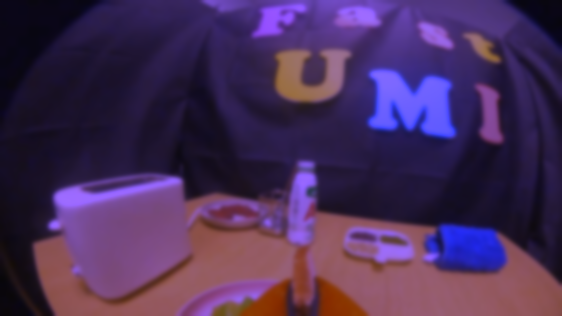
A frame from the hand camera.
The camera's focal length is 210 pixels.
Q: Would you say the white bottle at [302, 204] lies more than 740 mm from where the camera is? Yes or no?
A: No.
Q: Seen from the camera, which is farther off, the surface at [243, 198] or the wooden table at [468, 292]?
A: That would be the surface at [243, 198].
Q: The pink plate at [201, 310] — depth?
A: It's roughly 176 mm from the lens.
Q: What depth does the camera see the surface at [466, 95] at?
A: Close to 561 mm.
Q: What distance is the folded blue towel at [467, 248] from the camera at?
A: Approximately 270 mm.
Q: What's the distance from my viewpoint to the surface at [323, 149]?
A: About 753 mm.
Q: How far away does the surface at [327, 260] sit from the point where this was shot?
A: Looks like 362 mm.
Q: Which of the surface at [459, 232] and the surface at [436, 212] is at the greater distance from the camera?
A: That would be the surface at [436, 212].
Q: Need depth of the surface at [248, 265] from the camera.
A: Close to 334 mm.
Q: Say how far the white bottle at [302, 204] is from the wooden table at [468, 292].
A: Around 406 mm, point to point.
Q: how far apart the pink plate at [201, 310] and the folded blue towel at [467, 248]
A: I'd say 491 mm.
